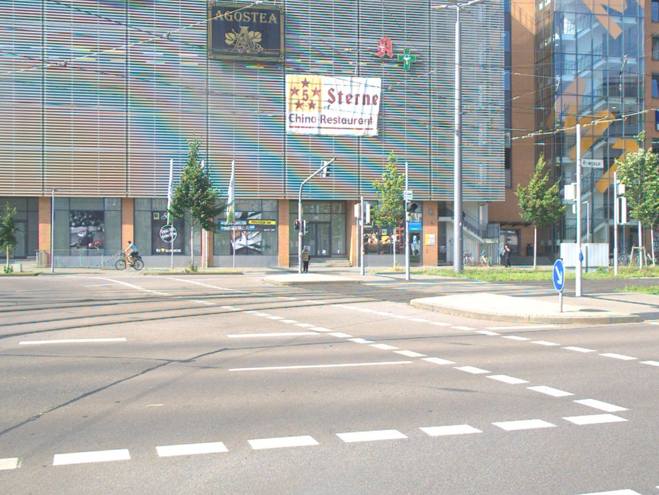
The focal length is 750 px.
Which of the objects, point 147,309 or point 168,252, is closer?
point 147,309

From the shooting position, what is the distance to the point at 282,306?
16798mm

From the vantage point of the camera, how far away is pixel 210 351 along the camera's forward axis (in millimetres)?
10197

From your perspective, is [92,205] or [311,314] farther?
[92,205]

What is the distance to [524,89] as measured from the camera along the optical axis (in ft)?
205

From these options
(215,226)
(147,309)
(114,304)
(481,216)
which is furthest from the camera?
(481,216)

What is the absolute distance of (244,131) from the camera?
174ft

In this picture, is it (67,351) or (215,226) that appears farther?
(215,226)

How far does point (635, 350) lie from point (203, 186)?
36356 millimetres

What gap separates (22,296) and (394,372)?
15.7 metres

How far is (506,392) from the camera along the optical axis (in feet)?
24.4

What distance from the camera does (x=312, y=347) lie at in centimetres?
1062

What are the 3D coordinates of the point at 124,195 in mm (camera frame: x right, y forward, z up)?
(-13901, 51218, 3309)

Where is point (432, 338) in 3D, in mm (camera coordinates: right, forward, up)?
(1578, 11551, -1329)

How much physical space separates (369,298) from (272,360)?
10.1m

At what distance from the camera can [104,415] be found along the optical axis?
20.7ft

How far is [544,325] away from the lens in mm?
13401

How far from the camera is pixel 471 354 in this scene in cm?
994

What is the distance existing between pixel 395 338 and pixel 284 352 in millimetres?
2221

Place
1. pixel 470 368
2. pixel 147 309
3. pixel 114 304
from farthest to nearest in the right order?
pixel 114 304 > pixel 147 309 > pixel 470 368

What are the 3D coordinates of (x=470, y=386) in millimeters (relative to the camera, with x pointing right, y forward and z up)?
(1462, 7751, -1370)

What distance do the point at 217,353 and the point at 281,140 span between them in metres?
44.1

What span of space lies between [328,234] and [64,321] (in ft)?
141
